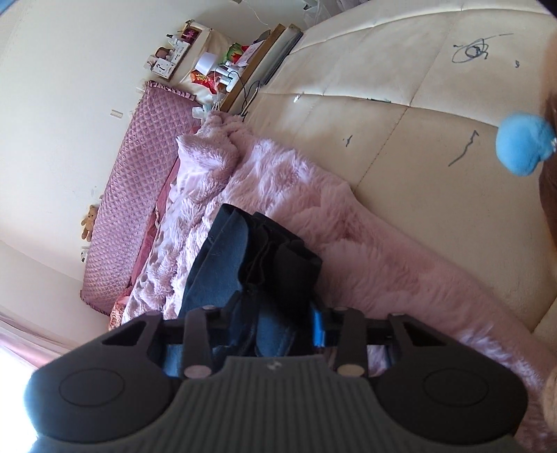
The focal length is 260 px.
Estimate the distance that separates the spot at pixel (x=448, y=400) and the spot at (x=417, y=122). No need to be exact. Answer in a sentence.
A straight line from the spot at pixel (x=448, y=400) to the spot at (x=417, y=122) would be 23 centimetres long.

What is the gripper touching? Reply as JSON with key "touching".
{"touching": "dark navy cloth"}

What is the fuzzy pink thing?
It is a soft, fluffy blanket or rug.

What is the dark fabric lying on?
A fluffy pink blanket or rug

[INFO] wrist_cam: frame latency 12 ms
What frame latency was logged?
12 ms

